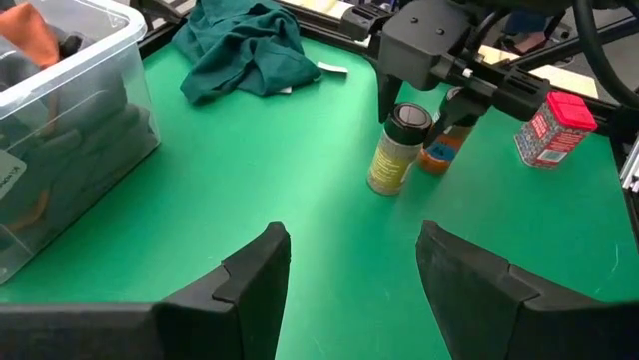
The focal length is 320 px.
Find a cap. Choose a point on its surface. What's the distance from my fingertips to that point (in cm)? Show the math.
Where the fingertips would meet: pixel (352, 240), depth ≈ 11.0 cm
Cap: pixel (409, 121), depth ≈ 31.4 cm
Ahead = object depth - fingertip depth = 31.4 - 11.0 = 20.4 cm
Right of the fingertips ≈ 7.5 cm
Down from the fingertips ≈ -7.9 cm
Total distance = √(ahead² + right² + down²) = √(20.4² + 7.5² + (-7.9)²) = 23.1 cm
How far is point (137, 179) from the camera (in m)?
0.365
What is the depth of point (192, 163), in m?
0.388
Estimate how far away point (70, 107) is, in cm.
26.5
